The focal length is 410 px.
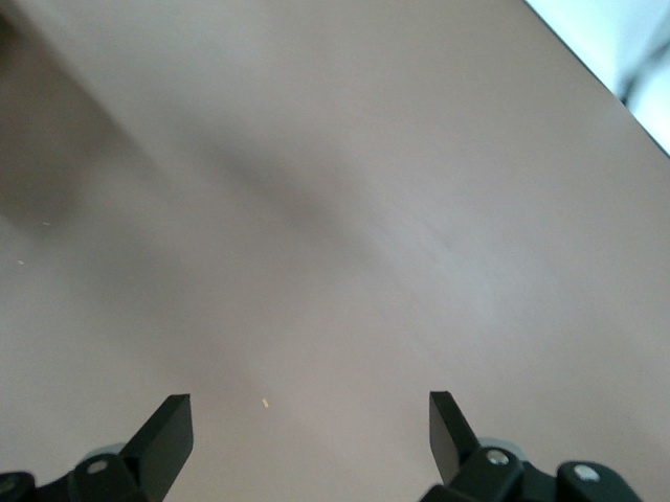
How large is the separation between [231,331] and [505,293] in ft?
0.98

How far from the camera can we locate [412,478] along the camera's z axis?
460 millimetres

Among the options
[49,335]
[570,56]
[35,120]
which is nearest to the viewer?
[570,56]

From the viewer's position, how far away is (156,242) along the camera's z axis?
0.44 meters

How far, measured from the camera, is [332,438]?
0.46m

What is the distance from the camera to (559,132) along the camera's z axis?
404 mm

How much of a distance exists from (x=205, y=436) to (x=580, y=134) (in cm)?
52.1

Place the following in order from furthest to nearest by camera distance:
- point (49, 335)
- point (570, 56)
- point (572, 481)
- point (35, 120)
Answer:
point (49, 335), point (35, 120), point (570, 56), point (572, 481)

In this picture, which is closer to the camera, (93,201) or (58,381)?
(93,201)

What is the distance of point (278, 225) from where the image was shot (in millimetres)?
430

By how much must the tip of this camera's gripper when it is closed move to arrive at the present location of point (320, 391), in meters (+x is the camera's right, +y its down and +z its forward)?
(-0.008, 0.096, 0.288)

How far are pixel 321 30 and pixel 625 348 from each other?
0.46 metres

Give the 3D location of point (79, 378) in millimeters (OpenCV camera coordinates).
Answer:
(-299, 145, 464)

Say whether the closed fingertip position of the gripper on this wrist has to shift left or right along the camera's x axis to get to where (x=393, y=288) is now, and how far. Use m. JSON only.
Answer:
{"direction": "right", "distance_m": 0.070}

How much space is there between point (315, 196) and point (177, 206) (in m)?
0.15

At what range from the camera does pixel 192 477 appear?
0.47 m

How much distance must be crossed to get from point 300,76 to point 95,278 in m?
0.31

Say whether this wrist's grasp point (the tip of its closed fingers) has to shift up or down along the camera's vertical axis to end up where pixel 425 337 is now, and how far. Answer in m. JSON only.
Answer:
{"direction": "down", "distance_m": 0.032}

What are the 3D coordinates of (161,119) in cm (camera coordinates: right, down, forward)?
(-18.3, -13.9, 42.0)

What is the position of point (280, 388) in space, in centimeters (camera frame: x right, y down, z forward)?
(-6.5, 15.3, 45.3)

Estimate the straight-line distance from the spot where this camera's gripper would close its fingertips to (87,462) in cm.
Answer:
8.1

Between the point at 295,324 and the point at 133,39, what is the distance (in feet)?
1.12

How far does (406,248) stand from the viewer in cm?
42.6

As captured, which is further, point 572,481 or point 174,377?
point 174,377

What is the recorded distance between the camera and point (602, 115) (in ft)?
1.31

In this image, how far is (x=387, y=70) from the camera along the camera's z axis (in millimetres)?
404

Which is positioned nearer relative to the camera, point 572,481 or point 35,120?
point 572,481
